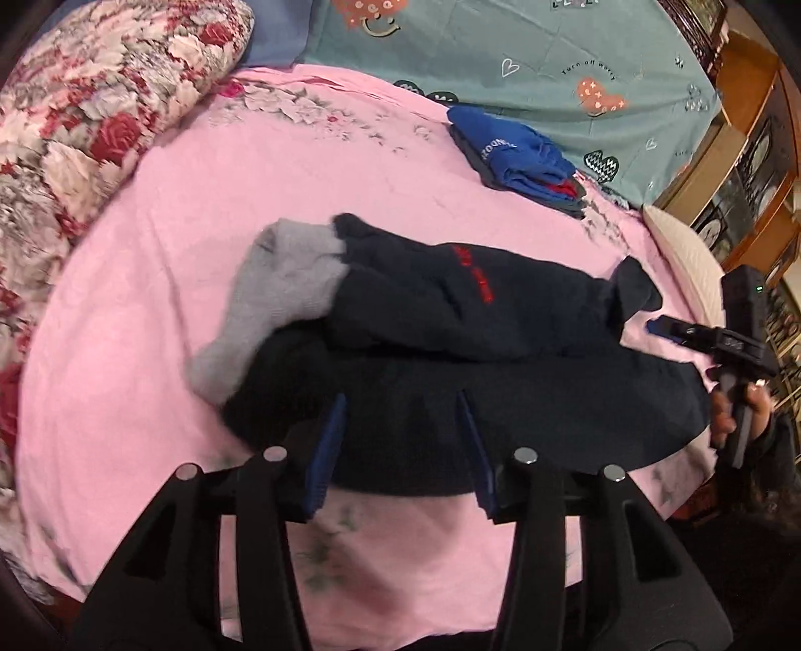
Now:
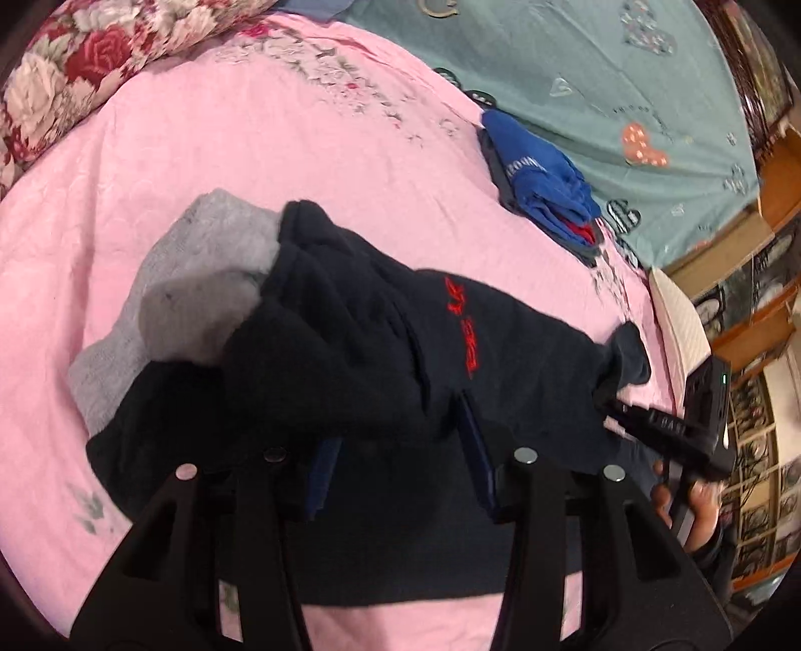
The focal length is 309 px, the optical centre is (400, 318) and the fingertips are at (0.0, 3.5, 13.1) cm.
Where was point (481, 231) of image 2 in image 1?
[475, 209]
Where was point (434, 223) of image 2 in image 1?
[436, 211]
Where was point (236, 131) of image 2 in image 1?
[259, 178]
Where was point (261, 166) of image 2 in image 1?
[291, 200]
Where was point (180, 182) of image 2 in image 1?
[231, 225]
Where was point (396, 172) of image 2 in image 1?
[394, 179]
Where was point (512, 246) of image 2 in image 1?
[504, 216]
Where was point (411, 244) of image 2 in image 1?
[423, 231]
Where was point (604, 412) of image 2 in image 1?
[619, 334]
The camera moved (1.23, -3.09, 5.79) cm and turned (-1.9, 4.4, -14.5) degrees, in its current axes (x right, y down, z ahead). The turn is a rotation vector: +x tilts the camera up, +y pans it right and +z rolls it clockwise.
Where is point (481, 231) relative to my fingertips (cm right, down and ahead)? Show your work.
Same point in image 1: (475, 209)
Lens distortion: too large to triangulate
Depth ≈ 30.5 cm
Right of the camera ≈ 8.5 cm
Down from the camera ≈ -9.1 cm
Offset = (right, down, depth) − fingertips = (8.5, -9.1, 30.5) − (0.0, 3.5, 13.1) = (8.5, -12.6, 17.4) cm
Between the fingers? no
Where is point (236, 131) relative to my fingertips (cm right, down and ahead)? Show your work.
Same point in image 1: (259, 178)
Lens distortion: too large to triangulate
Depth ≈ 18.8 cm
Right of the camera ≈ -13.1 cm
Down from the camera ≈ -14.9 cm
Offset = (right, down, depth) − fingertips = (-13.1, -14.9, 18.8) − (0.0, 3.5, 13.1) = (-13.1, -18.4, 5.7) cm
Between the fingers? no
